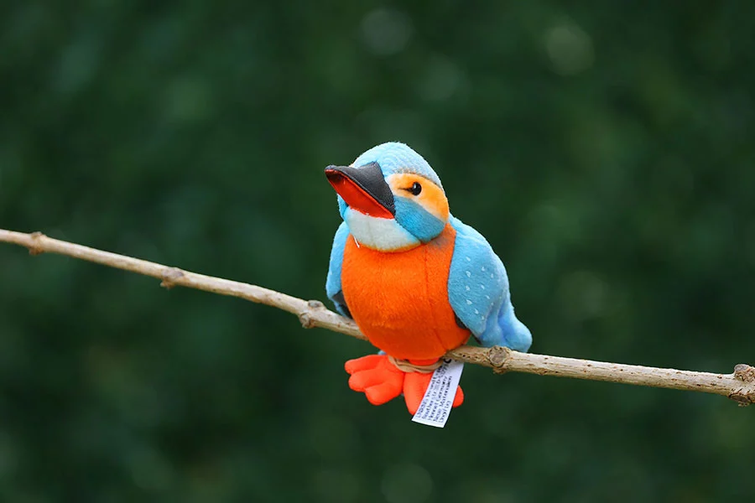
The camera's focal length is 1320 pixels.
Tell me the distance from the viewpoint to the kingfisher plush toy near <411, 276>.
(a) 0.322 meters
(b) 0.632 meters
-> (b) 0.632 meters
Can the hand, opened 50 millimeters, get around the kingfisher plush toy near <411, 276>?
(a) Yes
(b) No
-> (b) No
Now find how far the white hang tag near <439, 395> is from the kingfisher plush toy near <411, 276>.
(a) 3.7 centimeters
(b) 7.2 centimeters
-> (b) 7.2 centimeters
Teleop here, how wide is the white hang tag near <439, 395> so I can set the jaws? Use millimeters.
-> 14 millimeters
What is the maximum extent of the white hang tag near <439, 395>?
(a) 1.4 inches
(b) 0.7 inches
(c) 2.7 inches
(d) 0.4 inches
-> (a) 1.4 inches
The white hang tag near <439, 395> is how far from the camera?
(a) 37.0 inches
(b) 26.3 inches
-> (b) 26.3 inches
